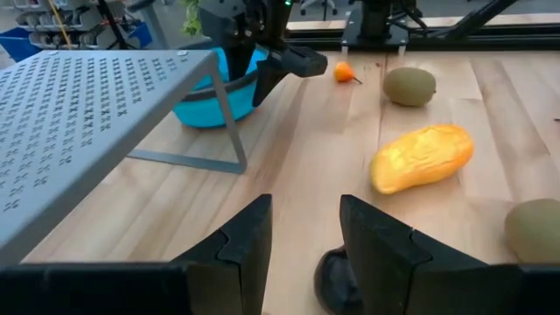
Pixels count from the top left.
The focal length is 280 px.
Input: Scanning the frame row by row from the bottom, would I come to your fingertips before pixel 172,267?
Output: No.
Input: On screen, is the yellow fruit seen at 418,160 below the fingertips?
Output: No.
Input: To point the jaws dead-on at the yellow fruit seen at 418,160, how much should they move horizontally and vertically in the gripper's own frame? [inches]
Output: Move the gripper 4.9 inches to the right and 1.6 inches down.
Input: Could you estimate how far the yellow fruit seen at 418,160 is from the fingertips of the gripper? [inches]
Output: My estimate: 8.4 inches.
